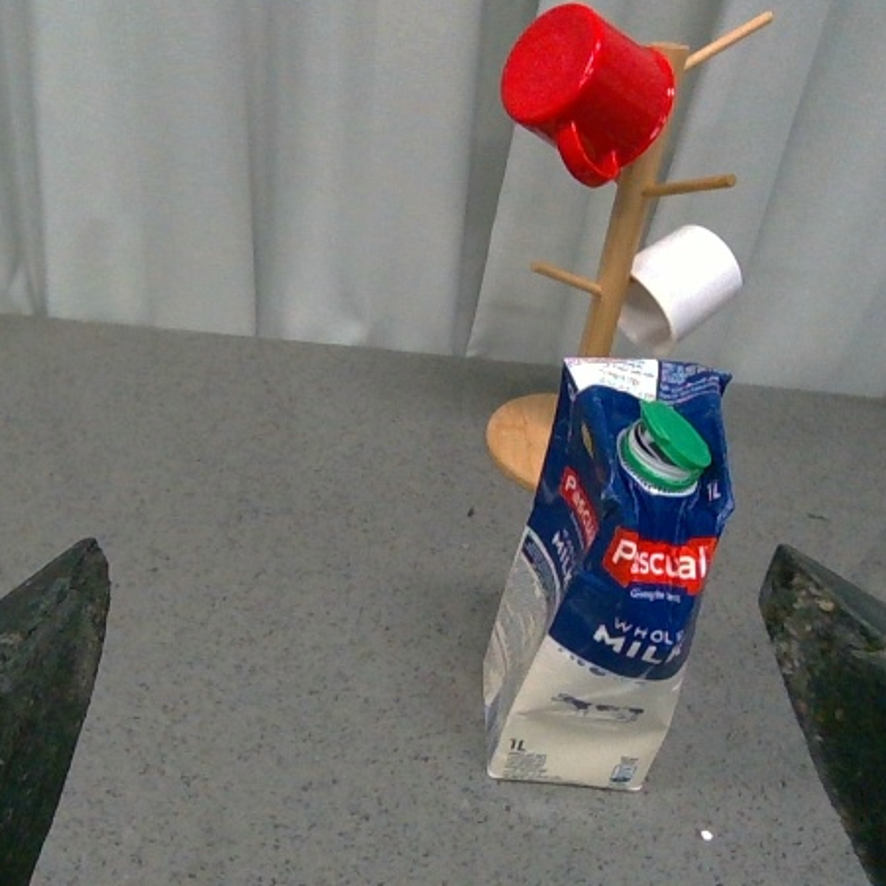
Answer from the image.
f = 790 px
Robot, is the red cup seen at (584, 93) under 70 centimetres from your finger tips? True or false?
true

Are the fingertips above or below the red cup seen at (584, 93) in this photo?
below

